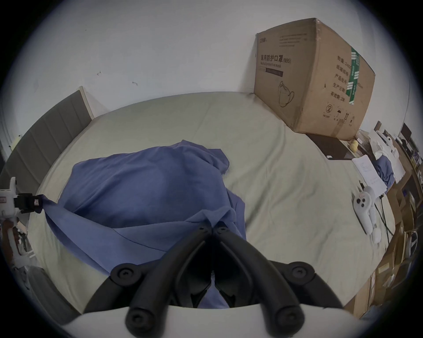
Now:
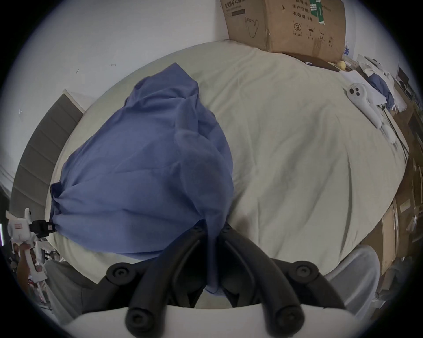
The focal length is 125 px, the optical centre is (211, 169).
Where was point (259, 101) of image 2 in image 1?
[282, 236]
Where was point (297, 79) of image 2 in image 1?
[318, 196]
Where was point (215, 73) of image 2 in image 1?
[247, 172]
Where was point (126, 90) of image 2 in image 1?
[142, 134]
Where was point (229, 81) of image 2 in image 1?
[261, 198]
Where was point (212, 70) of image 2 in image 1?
[244, 165]
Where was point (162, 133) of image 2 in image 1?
hidden
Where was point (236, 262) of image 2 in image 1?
on the gripper
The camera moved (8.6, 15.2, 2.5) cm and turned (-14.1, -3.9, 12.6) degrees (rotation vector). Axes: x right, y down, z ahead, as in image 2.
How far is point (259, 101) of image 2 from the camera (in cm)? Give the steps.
Match in image 1: (282, 236)
Lens distortion: too large to triangulate
Depth by eye ≈ 17.1 cm
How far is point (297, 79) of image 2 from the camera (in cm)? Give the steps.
Match in image 1: (318, 196)
Lens distortion: too large to triangulate
Depth by eye ≈ 19.0 cm
